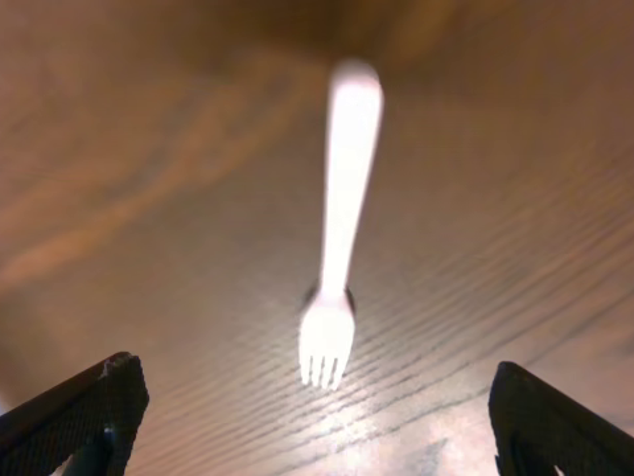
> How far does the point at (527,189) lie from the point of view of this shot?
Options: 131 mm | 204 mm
204 mm
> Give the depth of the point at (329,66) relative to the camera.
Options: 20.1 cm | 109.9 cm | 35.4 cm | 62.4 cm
20.1 cm
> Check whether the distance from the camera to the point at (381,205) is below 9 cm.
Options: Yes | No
No
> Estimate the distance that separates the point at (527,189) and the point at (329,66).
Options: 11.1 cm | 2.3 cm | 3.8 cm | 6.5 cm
11.1 cm
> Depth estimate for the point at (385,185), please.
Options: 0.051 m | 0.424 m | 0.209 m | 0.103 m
0.209 m
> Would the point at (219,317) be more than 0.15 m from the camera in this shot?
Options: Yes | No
Yes
